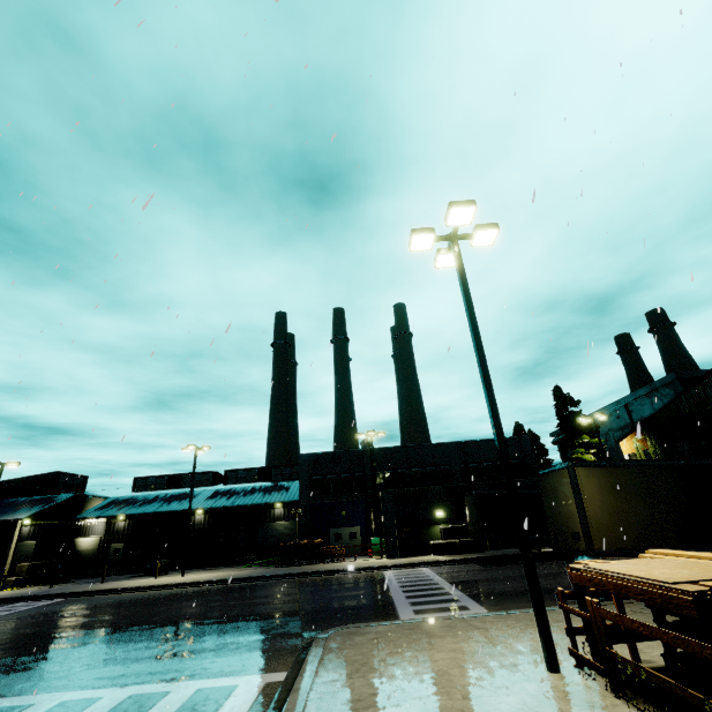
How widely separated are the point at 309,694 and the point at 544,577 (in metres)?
14.8

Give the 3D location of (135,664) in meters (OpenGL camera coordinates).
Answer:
(-5.74, -8.05, -9.70)

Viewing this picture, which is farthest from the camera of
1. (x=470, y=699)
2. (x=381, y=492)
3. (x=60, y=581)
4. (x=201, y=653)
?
(x=60, y=581)

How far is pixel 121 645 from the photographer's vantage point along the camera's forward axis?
11601 mm

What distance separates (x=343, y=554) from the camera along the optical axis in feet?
96.0

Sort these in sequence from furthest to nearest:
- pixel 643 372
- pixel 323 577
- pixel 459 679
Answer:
pixel 643 372, pixel 323 577, pixel 459 679

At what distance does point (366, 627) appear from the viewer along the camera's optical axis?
402 inches

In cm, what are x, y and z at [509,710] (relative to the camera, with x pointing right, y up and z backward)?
(221, -511, -529)

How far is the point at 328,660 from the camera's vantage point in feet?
26.0

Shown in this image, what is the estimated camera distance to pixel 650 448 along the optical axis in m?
28.0

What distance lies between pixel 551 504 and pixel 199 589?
21.3 m

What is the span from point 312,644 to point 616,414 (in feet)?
195

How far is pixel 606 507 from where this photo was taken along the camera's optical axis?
1188 cm

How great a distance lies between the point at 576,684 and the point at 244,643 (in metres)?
8.86

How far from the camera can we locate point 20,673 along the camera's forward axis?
32.1 ft

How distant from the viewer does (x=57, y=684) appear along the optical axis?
870 centimetres

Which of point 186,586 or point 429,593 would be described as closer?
point 429,593

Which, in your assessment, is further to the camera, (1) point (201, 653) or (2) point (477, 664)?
(1) point (201, 653)

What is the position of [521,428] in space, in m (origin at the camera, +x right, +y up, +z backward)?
(27.15, -12.04, -60.30)

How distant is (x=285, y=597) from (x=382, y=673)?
1252cm

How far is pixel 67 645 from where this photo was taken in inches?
479

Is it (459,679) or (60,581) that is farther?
(60,581)

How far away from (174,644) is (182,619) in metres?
4.12
